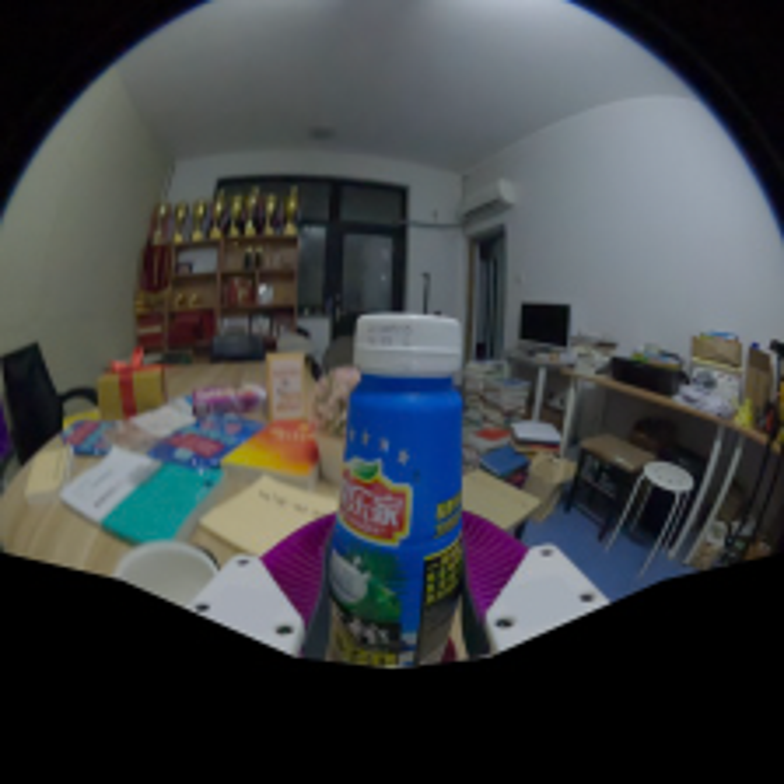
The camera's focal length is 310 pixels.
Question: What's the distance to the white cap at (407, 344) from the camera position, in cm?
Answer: 8.6 cm

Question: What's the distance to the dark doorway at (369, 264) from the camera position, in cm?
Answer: 330.2 cm

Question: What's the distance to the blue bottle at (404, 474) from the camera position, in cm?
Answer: 8.5 cm

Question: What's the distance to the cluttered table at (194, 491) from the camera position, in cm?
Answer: 31.0 cm

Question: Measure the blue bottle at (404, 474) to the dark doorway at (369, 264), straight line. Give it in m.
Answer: 3.549 m

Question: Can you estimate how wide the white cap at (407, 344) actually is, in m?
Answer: 0.018 m

